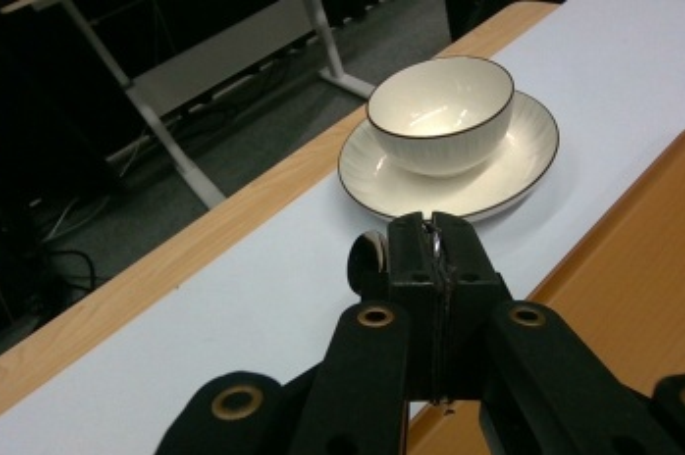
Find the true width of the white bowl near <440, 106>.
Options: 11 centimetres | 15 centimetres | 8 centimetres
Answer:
11 centimetres
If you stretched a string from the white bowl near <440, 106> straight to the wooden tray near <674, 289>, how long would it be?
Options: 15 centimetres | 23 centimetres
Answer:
23 centimetres
